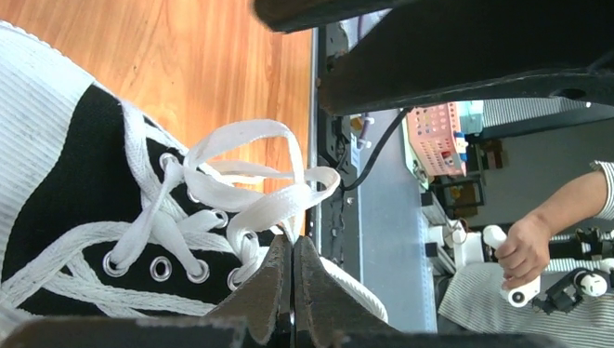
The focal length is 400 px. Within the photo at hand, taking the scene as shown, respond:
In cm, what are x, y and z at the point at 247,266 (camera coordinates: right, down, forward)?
(-2.3, 3.6, 15.6)

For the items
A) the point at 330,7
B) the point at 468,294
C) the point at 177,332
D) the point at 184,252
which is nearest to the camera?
the point at 177,332

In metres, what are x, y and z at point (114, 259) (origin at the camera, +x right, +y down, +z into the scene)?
(-0.063, 0.028, 0.128)

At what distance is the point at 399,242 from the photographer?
63.8 cm

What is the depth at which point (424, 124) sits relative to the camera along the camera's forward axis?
81.3cm

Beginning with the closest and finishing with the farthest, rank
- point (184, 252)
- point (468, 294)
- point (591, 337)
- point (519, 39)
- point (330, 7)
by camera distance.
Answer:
point (330, 7) → point (519, 39) → point (184, 252) → point (591, 337) → point (468, 294)

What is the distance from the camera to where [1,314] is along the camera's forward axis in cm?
10.5

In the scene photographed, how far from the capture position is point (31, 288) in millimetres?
108

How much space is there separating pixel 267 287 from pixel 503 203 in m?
3.91

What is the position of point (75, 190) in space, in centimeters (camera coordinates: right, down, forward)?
(-7.3, 0.5, 12.4)

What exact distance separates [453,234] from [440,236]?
177mm

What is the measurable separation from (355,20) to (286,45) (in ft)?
0.83

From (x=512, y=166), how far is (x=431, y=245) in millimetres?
3379

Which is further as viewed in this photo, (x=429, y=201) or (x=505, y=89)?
(x=429, y=201)

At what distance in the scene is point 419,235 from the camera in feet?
2.58

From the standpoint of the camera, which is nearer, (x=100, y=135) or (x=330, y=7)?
(x=330, y=7)

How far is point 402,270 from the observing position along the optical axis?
0.62 m

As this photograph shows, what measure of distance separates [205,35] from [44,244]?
194mm

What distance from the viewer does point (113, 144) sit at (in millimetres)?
137

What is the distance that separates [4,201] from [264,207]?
0.247 ft

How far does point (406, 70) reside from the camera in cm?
13.6

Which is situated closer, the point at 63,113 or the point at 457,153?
the point at 63,113

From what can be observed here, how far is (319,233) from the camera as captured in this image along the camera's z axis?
0.38 metres
